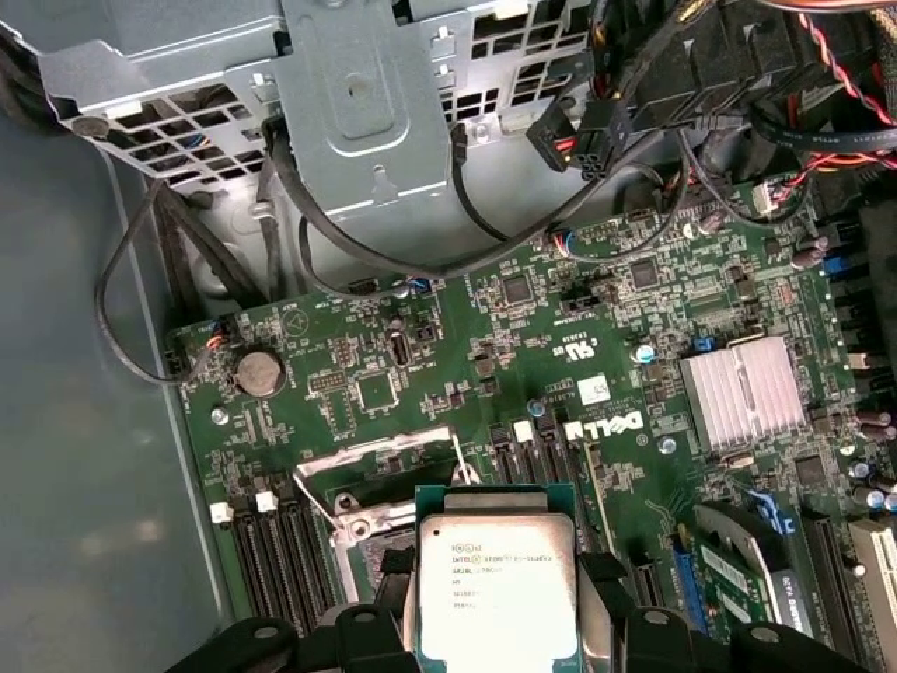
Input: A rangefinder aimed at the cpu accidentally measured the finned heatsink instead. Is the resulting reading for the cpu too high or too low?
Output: too high
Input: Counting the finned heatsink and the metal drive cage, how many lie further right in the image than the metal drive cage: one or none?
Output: one
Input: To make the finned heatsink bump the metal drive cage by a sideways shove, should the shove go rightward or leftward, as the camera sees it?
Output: leftward
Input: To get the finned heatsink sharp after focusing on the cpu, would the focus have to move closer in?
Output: no
